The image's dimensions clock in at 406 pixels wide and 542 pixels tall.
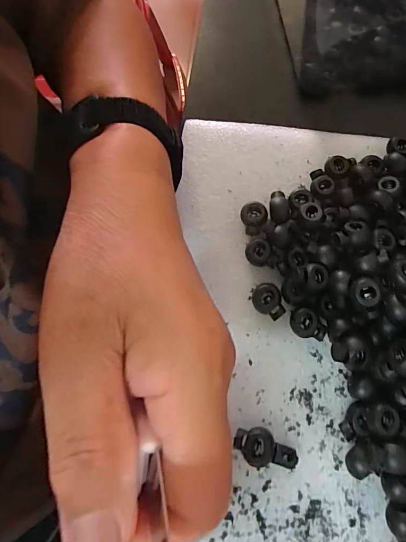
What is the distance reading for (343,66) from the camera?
261 millimetres

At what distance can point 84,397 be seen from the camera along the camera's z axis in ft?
0.43

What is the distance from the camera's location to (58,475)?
12.9cm

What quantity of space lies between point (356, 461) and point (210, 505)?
0.13 metres

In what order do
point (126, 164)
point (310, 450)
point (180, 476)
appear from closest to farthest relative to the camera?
point (180, 476) → point (126, 164) → point (310, 450)

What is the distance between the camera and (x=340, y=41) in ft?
0.85

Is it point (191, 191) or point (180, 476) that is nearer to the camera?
point (180, 476)

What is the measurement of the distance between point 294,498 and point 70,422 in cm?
16.0

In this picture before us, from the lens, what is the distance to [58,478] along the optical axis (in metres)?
0.13

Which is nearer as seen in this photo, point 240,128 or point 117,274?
point 117,274

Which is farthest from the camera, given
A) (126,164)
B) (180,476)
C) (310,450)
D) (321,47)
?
(321,47)

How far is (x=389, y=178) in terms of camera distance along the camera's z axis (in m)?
0.23

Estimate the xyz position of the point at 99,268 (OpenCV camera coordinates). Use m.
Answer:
(-0.034, -0.004, 0.143)

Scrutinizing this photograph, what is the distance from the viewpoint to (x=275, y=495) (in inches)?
9.50

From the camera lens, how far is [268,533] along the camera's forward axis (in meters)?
0.24

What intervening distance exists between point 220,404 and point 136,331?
3.5 centimetres

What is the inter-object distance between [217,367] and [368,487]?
0.16 meters

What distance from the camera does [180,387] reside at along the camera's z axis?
0.435ft

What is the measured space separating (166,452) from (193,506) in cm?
1.6

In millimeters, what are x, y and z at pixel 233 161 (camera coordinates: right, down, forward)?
(22, -82, 271)

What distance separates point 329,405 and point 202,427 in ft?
0.45

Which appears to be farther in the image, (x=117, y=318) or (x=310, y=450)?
(x=310, y=450)

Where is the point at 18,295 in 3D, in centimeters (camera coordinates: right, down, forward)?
(-8.4, 0.7, 20.6)
